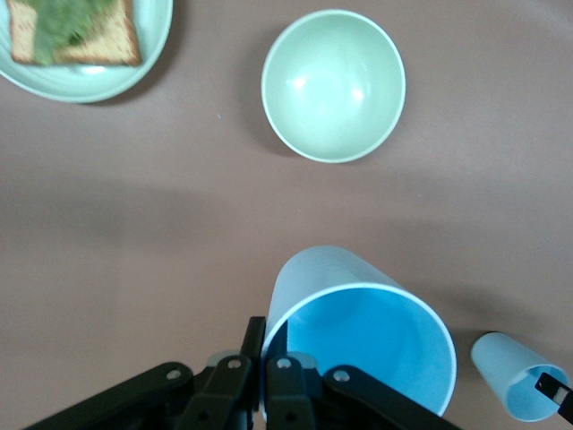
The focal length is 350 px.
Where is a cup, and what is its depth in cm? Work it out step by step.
Pixel: (510, 367)
Endpoints: (500, 399), (532, 351)
Apparent span = sqrt((532 - 500)^2 + (399 - 351)^2) = 58 px
Physical span: about 6.8 cm
Depth = focal length * physical span / apparent span = 350 * 6.8 / 58 = 41.0 cm
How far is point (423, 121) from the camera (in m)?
0.388
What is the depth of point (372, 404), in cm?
9.6
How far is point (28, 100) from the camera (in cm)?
35.4
